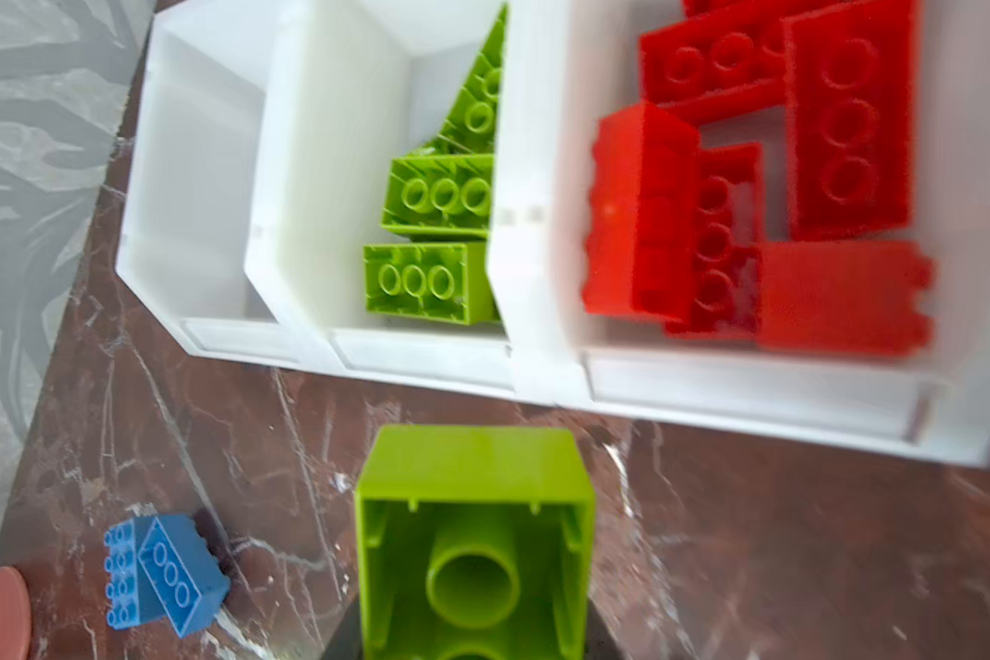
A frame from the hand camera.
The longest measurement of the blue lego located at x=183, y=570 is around 7.3 cm.
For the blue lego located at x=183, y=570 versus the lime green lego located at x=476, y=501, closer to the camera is the lime green lego.
